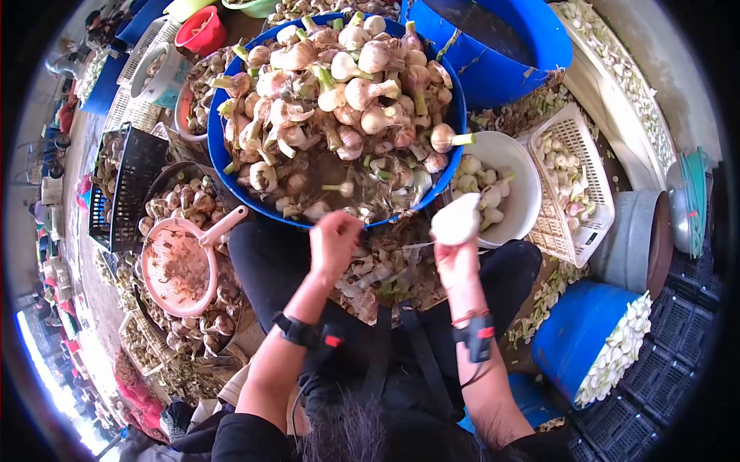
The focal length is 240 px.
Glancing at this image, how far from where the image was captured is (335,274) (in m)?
0.34

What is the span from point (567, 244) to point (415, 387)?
746mm

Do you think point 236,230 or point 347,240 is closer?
point 347,240

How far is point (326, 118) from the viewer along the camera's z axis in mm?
412

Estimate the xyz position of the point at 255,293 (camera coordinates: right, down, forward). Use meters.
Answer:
(-0.210, 0.132, 0.390)

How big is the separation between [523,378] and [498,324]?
1.15 meters

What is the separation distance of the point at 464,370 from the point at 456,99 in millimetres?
533

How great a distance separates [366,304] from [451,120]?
492mm

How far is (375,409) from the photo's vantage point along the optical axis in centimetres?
27.5

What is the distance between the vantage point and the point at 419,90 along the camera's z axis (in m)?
0.42

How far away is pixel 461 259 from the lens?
1.192ft

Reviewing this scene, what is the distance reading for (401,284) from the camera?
597 millimetres

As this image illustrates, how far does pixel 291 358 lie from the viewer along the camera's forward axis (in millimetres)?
287

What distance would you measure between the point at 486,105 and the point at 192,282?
1.14 meters

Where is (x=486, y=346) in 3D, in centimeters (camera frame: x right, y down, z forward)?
(16.5, 17.3, 26.9)

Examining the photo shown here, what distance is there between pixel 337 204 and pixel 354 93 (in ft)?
0.82

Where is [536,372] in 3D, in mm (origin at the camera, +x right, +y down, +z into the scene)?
(1033, 925, 956)

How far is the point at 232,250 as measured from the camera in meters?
0.41

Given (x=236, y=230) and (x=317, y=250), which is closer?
(x=317, y=250)

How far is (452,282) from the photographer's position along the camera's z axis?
354mm
